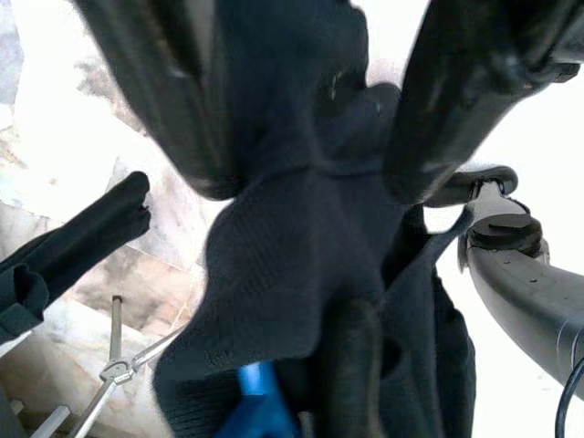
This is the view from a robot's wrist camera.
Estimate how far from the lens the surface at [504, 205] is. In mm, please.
449 millimetres
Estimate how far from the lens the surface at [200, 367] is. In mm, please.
81 millimetres
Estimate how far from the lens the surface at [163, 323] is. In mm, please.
1052 millimetres
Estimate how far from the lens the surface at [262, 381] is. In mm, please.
87 millimetres
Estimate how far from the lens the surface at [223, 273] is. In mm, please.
74 millimetres
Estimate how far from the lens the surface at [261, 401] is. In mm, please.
87 millimetres
